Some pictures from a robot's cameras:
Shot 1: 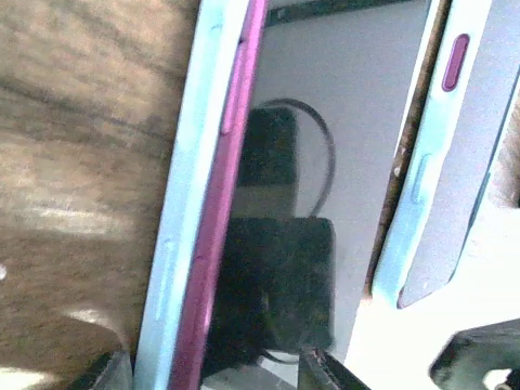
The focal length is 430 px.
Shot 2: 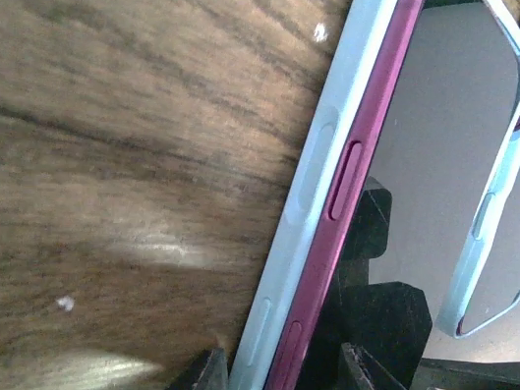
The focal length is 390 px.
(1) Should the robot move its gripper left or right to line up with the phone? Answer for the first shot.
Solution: right
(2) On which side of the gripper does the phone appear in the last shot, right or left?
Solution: right
